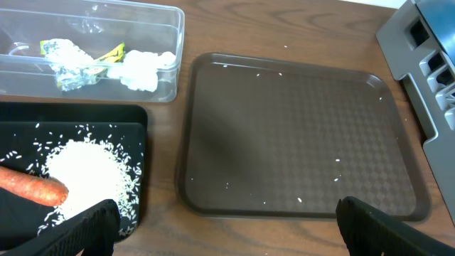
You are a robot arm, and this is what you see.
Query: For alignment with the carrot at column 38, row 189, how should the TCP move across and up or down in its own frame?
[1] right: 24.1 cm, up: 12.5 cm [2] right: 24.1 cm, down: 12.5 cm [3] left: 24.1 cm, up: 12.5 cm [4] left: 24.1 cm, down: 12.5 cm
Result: [4] left: 24.1 cm, down: 12.5 cm
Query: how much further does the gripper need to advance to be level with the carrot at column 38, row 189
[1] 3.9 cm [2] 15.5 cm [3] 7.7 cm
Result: [2] 15.5 cm
